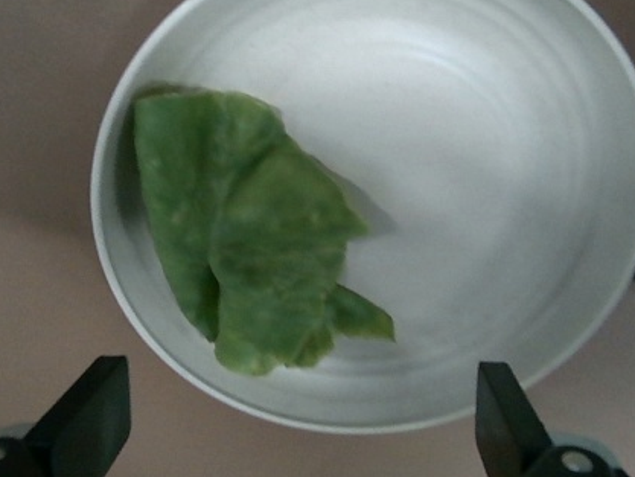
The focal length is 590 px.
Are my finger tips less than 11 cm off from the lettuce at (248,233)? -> yes
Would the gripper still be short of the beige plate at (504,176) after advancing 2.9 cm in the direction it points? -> yes
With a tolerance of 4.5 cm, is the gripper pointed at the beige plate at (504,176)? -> no
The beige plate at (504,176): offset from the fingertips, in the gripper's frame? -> right by 7.2 cm, then up by 5.3 cm, then forward by 6.4 cm
